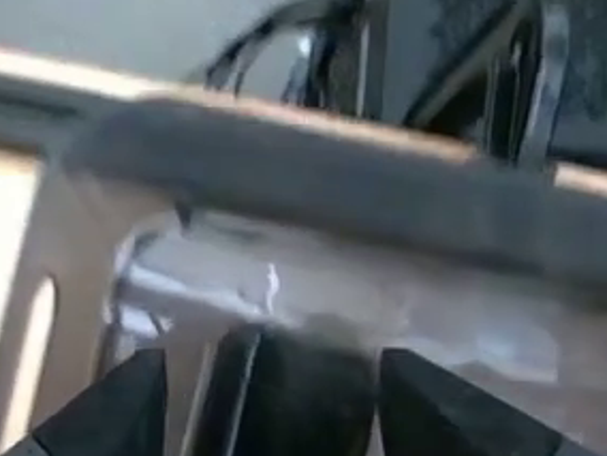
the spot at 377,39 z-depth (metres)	0.56
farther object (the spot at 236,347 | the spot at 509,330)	spot at 509,330
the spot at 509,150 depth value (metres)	0.20
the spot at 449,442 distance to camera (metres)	0.08
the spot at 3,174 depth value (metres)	0.21
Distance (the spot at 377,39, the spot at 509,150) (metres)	0.38
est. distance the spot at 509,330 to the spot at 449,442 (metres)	0.15
